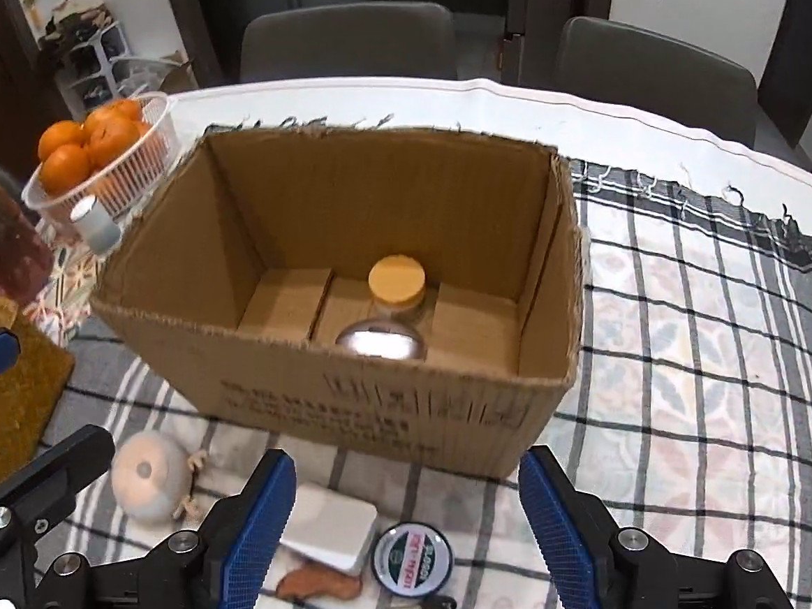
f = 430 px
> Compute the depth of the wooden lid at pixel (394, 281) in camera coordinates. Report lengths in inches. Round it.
12in
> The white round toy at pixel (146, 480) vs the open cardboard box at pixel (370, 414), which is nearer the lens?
the open cardboard box
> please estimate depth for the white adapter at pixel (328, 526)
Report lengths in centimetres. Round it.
23cm
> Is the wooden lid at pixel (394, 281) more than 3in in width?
no
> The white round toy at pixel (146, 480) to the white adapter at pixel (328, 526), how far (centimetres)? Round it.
13cm
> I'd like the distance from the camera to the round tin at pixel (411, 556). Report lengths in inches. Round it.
9in
